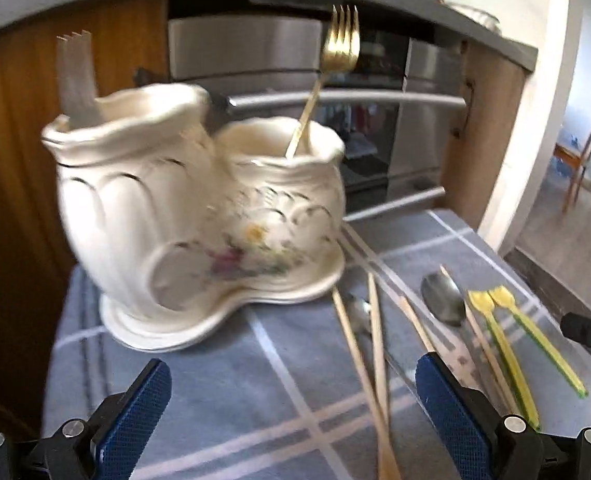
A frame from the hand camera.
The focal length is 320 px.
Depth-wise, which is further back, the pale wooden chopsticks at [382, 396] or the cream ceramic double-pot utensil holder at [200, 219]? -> The pale wooden chopsticks.
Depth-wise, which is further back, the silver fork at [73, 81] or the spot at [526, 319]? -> The spot at [526, 319].
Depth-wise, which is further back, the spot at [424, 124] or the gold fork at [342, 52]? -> The spot at [424, 124].
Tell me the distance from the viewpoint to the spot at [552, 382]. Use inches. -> 6.8 in.
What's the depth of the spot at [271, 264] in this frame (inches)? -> 7.5 in.
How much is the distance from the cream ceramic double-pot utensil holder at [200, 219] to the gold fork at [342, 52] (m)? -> 0.161 m.
